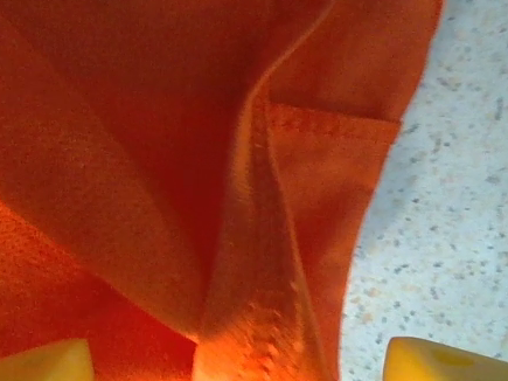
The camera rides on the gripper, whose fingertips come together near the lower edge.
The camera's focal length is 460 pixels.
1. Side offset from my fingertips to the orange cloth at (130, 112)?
2.5 cm left
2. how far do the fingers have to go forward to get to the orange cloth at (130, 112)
about 3.5 cm
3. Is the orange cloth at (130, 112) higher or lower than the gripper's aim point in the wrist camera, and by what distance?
4.2 cm up
